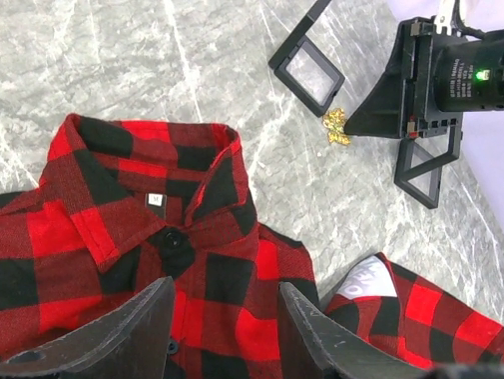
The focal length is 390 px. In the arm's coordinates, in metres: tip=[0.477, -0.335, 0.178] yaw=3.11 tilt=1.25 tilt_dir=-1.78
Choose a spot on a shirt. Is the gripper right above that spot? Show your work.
Shirt: at (138, 202)
Where the gripper would land: (126, 327)
Offset right in the picture ≈ -0.008 m, after correcting for the viewing angle (in raw pixels, the point is right of the landing spot)
Offset up in the picture ≈ 0.084 m
Picture right, in the arm's axes = (cos(yaw), sin(yaw)) = (cos(3.11), sin(3.11)) = (-1.000, 0.032)
Picture up, in the arm's axes = (-sin(yaw), cos(yaw)) = (-0.032, -1.000)
Move = offset right × picture right + offset up × picture up = -0.008 × (-1.000, 0.032) + 0.084 × (-0.032, -1.000) = (0.005, -0.084) m
Goal = tip + move = (0.477, -0.335) + (0.005, -0.084) = (0.482, -0.419) m
Distance to move = √(0.005² + (-0.084)²) = 0.084 m
Lined up (within 0.02 m)? 0.084 ≥ 0.02, so no
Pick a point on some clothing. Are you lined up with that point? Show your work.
Clothing: at (388, 305)
Where the gripper would land: (126, 327)
Offset right in the picture ≈ 0.230 m
Offset up in the picture ≈ 0.032 m
Picture right, in the arm's axes = (cos(yaw), sin(yaw)) = (cos(3.11), sin(3.11)) = (-1.000, 0.032)
Picture up, in the arm's axes = (-sin(yaw), cos(yaw)) = (-0.032, -1.000)
Move = offset right × picture right + offset up × picture up = 0.230 × (-1.000, 0.032) + 0.032 × (-0.032, -1.000) = (-0.231, -0.025) m
Goal = tip + move = (0.477, -0.335) + (-0.231, -0.025) = (0.246, -0.360) m
Distance to move = √((-0.231)² + (-0.025)²) = 0.232 m
Lined up (within 0.02 m)? 0.232 ≥ 0.02, so no
